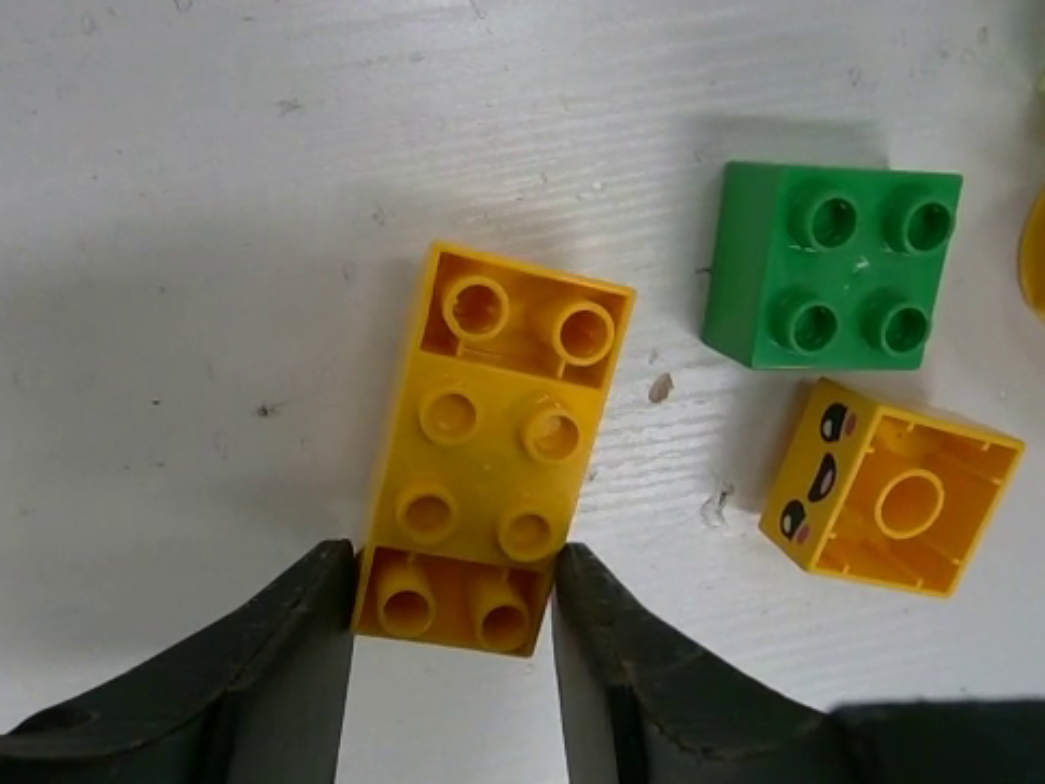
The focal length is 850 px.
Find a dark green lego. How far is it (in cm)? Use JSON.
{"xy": [828, 263], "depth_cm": 13.0}
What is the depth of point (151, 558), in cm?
15.0
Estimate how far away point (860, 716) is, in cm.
3.4
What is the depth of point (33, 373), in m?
0.135
